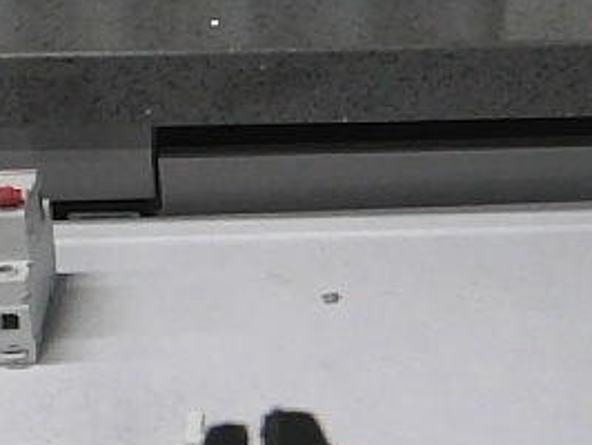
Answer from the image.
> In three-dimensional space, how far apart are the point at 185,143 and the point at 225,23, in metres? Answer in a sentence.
The direct distance between the point at 185,143 and the point at 225,23 works out to 0.067 m.
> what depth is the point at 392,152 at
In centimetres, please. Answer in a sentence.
Along the camera's viewing axis, the point at 392,152 is 58.7 cm out.
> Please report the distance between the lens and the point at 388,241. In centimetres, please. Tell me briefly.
The point at 388,241 sits 56.6 cm from the camera.
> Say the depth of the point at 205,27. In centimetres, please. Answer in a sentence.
Seen from the camera, the point at 205,27 lies at a depth of 57.4 cm.
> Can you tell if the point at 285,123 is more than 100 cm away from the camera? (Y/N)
N
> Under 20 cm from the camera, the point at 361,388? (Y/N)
N
